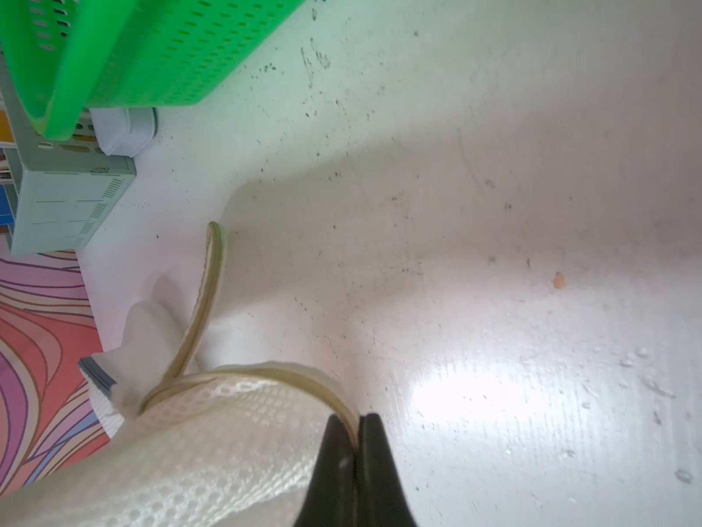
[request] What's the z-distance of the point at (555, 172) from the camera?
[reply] About 4.5 in
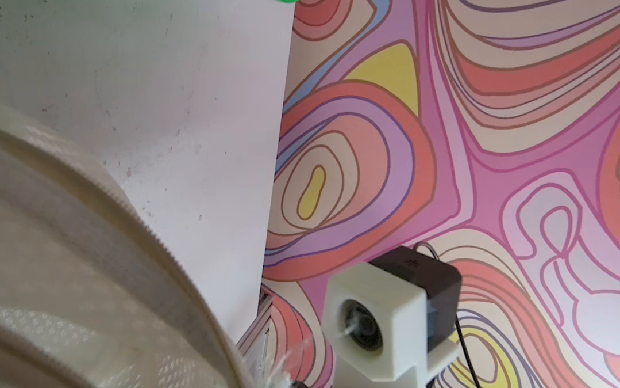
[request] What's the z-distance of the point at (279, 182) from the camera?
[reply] About 26.6 in
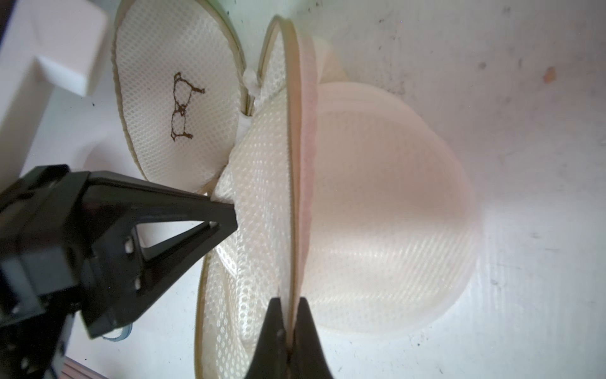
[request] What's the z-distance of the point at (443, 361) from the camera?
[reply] About 5.5 in
